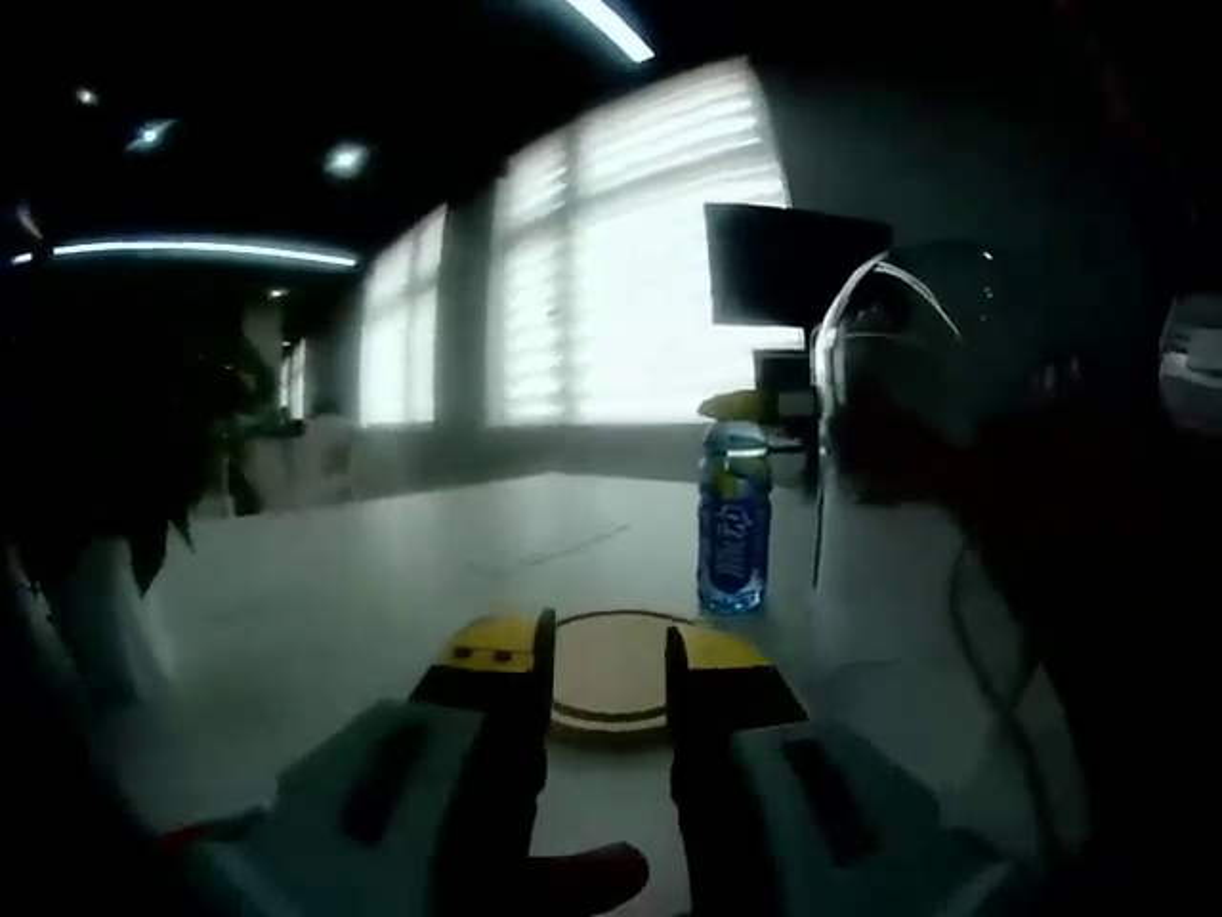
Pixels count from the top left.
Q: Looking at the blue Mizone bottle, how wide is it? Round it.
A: 7 centimeters
